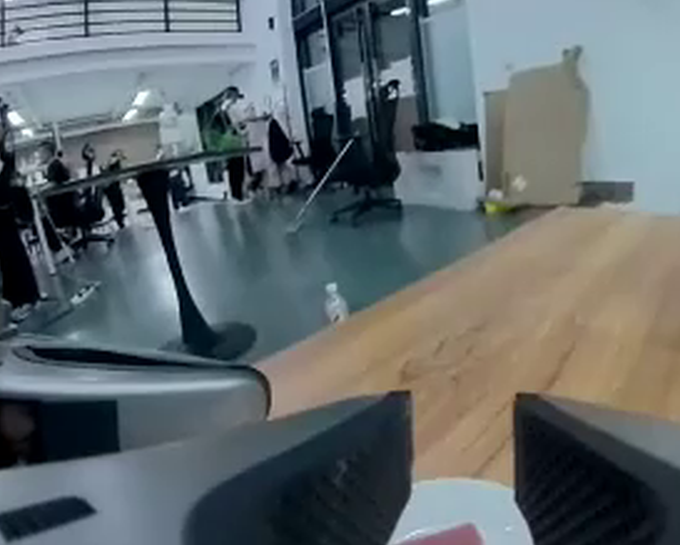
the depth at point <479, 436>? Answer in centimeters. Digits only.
28.6

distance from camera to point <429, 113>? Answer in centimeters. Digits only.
394.3

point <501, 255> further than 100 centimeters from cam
Nope

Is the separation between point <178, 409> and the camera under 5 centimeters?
Nope

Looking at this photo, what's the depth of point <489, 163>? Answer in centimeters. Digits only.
312.4

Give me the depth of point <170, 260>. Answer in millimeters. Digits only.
1478

